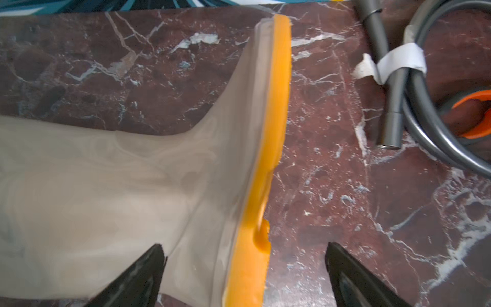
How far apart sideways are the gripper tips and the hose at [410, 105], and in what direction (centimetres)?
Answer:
right: 18.1 cm
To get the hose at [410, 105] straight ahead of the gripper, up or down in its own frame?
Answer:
up
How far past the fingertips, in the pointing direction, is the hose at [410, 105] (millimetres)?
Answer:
127 mm
